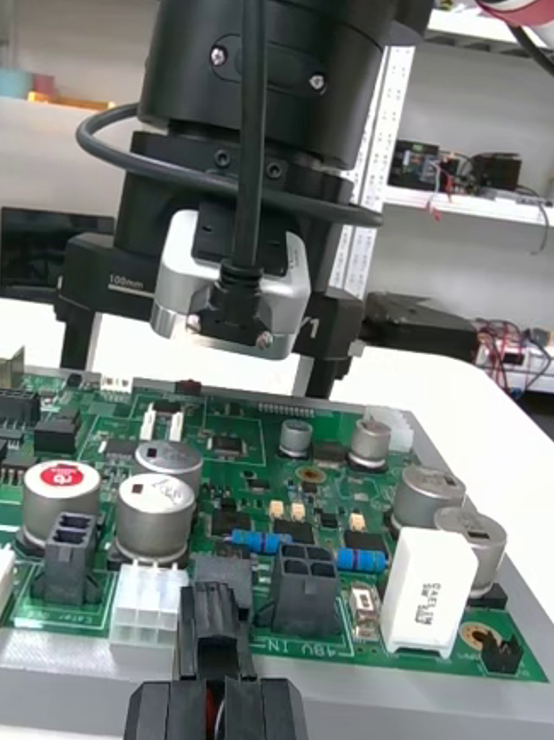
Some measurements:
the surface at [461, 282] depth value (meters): 2.962
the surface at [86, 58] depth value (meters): 2.569
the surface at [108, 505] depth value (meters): 0.171
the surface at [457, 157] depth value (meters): 2.678
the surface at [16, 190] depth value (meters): 1.707
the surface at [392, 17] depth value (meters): 0.258
